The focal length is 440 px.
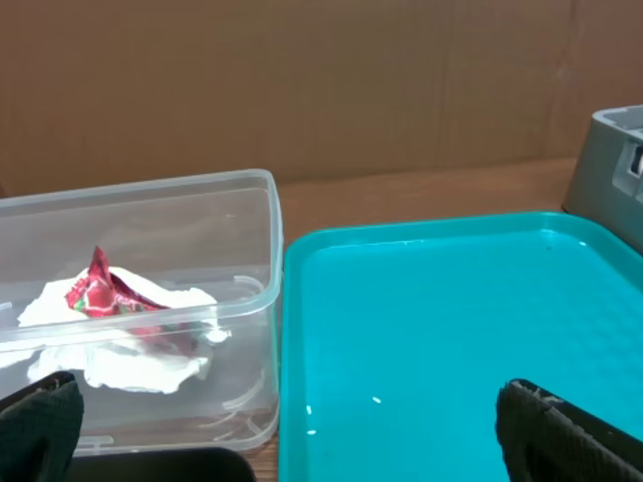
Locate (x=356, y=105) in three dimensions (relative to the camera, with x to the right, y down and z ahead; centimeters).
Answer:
(4.5, -17.5, 56.6)

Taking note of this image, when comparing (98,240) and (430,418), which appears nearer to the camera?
(430,418)

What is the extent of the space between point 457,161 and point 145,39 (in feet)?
1.423

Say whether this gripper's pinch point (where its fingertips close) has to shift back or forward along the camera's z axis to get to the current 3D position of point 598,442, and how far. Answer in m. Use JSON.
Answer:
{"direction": "back", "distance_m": 0.026}

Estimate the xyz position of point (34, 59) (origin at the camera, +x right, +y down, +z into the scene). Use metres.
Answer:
(-0.359, -0.227, 0.516)

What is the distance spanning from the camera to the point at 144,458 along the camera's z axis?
0.728 ft

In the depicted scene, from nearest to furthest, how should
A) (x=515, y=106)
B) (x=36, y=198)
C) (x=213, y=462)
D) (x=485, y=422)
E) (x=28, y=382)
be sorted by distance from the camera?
(x=213, y=462) < (x=28, y=382) < (x=485, y=422) < (x=36, y=198) < (x=515, y=106)

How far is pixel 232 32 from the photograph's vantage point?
1.684 ft

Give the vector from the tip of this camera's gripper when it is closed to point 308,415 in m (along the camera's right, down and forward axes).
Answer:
(-0.001, 0.078, 0.182)

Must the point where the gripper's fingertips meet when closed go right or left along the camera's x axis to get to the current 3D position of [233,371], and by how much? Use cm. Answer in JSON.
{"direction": "left", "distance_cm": 4.7}

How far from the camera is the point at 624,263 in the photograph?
388 millimetres

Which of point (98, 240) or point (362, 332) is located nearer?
point (362, 332)

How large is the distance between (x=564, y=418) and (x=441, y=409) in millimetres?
217

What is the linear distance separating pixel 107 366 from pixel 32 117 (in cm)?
46.6

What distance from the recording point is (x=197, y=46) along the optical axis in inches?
20.40

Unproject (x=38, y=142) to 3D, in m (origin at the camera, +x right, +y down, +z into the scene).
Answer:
(-0.390, -0.135, 0.569)

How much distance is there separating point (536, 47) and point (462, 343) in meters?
0.408

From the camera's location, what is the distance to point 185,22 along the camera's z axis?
0.504 m

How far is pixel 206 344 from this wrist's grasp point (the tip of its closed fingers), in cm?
16.9

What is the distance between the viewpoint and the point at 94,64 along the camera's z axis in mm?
523

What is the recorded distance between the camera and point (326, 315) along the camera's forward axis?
35.9 centimetres

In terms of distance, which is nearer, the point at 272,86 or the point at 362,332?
the point at 362,332

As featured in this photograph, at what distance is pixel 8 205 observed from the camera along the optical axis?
14.08 inches

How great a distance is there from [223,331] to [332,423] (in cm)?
9.4

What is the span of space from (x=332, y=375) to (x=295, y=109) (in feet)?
1.224

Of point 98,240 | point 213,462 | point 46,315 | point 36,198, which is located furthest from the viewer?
point 98,240

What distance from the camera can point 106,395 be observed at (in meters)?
0.250
